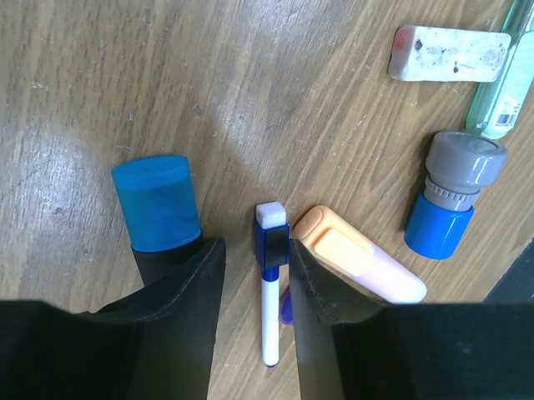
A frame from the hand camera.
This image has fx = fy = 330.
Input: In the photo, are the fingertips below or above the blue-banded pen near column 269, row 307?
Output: above
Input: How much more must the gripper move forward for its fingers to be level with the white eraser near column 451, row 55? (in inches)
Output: 2 in
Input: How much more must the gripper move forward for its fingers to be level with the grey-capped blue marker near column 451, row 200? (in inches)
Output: 1 in
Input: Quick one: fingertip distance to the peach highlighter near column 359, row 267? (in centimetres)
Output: 6 cm
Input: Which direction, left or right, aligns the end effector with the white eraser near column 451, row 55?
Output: right
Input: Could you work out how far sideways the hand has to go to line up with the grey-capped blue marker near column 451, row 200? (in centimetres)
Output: right by 10 cm
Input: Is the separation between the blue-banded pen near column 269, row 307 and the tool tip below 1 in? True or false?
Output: false
